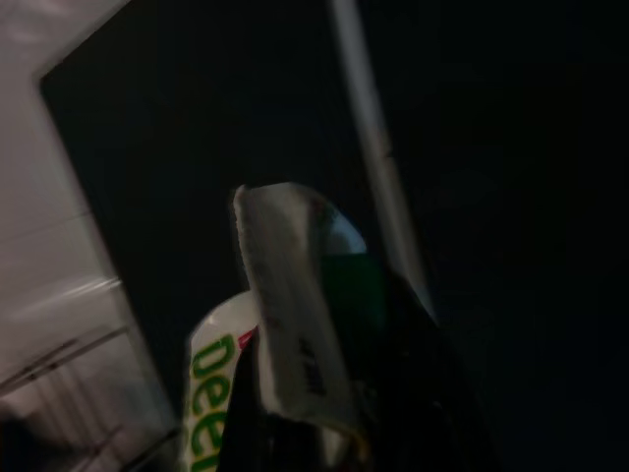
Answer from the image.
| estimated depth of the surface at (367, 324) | 7.1 cm |
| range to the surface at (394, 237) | 59.6 cm |
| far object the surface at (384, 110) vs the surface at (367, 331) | The surface at (384, 110) |
